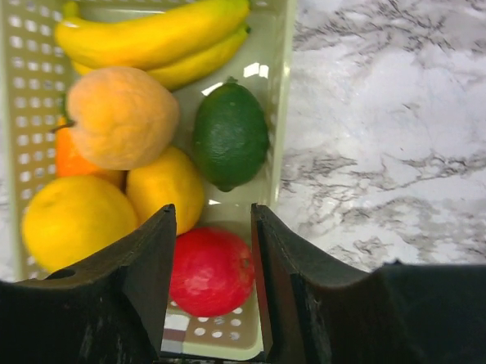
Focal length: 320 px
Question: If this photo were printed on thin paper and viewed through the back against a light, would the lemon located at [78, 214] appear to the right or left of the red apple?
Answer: right

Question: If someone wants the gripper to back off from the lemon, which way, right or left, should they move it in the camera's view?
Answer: right

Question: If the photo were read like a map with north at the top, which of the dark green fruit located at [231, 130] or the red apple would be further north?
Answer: the dark green fruit

